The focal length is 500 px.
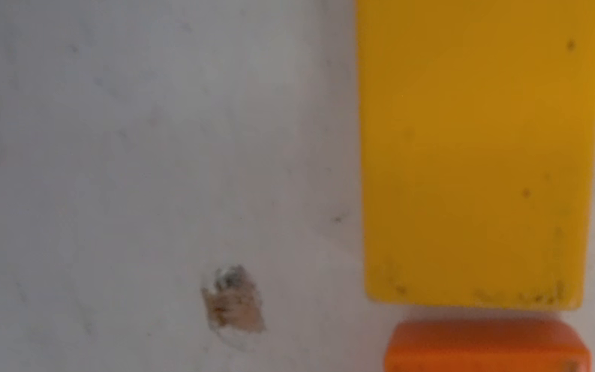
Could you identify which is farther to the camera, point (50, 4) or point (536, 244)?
point (50, 4)

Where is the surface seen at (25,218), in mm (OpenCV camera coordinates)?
(-40, 6, 95)

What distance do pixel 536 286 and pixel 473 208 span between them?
1.2 cm

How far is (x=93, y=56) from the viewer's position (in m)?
0.089

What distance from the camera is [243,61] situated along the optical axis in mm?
82

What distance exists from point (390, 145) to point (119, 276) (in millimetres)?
51

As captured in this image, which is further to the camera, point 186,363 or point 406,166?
point 186,363

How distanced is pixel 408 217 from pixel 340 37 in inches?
1.09

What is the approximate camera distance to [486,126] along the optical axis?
0.195ft

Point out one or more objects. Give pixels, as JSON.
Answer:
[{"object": "yellow-orange block", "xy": [479, 65]}]

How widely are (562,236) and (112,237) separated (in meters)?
0.069

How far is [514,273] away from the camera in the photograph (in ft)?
0.191

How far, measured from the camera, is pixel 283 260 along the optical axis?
8.3 cm

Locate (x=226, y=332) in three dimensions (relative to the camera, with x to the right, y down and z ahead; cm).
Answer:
(-1.1, 2.3, 8.7)

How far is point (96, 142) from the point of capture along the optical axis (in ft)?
0.297

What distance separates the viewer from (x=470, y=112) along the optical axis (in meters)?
0.060

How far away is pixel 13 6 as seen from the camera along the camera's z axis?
0.302ft
